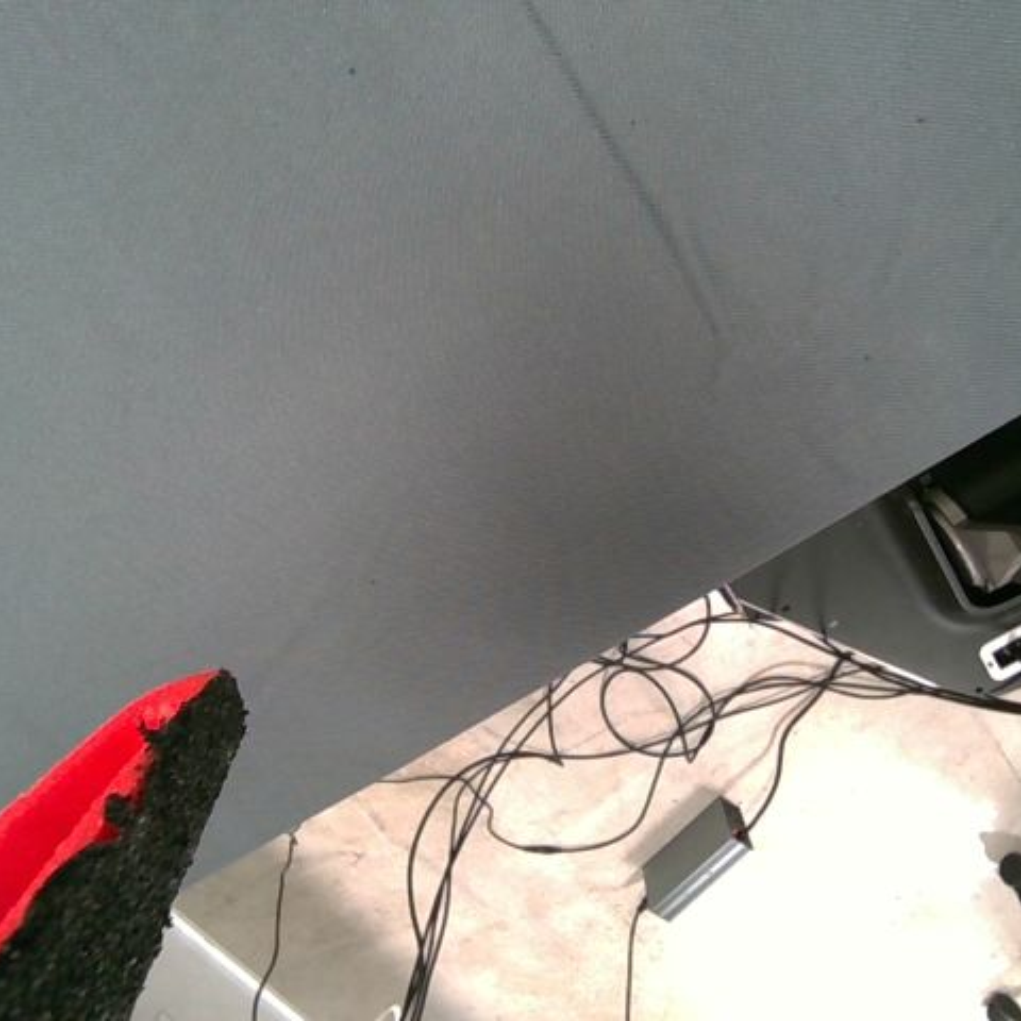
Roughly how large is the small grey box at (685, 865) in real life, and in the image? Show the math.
Actual size ≈ 23.6 cm
Opposite edges: (645, 902), (741, 815)
Apparent size = √((741 − 645)² + (902 − 815)²) = 130 px
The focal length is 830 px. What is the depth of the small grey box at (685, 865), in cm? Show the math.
Depth = focal length × actual size / apparent size = 830 × 23.6 / 130 = 150.7 cm
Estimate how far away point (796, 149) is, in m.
0.21
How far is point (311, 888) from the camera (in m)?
1.49
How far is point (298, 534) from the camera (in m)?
0.24
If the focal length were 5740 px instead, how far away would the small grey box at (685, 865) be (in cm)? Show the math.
Depth = focal length × actual size / apparent size = 5740 × 23.6 / 130 = 1042.0 cm
